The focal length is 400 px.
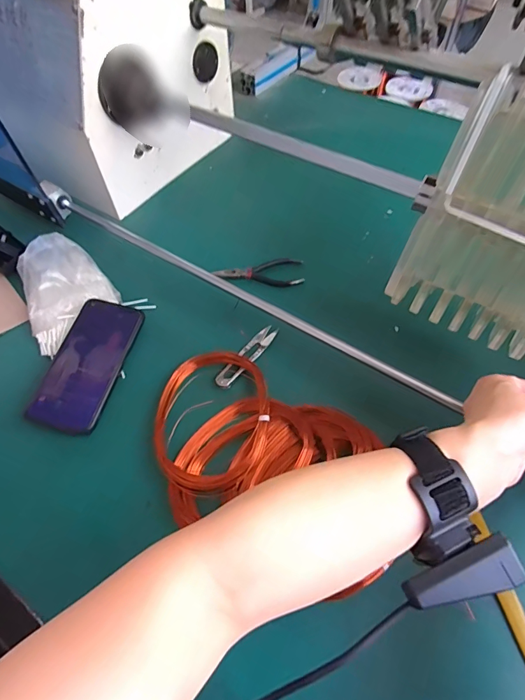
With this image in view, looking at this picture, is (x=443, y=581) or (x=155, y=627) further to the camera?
(x=443, y=581)

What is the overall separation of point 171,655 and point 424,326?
41.2 cm

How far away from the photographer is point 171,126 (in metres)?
0.629

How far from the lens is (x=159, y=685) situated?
169 millimetres

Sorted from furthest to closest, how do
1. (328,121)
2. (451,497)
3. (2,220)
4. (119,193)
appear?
(328,121) → (2,220) → (119,193) → (451,497)

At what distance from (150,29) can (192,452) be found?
1.828 ft

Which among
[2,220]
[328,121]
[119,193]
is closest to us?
[119,193]

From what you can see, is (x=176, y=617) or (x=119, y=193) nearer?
(x=176, y=617)

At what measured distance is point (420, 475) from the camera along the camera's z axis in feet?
0.796

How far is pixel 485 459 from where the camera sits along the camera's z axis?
0.251m

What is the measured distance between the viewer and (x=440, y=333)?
1.506 ft

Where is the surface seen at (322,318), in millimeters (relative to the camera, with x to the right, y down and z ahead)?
(81, -42, 530)

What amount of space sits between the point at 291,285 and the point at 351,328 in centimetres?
9.9

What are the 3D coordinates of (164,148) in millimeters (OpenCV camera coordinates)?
(-158, -326, 639)

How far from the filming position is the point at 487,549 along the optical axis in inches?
9.49

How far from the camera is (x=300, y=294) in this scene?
53.7 centimetres

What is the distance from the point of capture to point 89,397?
0.450 meters

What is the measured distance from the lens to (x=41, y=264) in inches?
20.95

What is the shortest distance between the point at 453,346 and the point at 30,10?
65.6 centimetres

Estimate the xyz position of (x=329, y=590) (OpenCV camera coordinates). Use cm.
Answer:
(4.0, 14.3, 23.4)

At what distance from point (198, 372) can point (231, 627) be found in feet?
0.921

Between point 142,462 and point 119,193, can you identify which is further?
point 119,193

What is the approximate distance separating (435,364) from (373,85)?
7.172ft
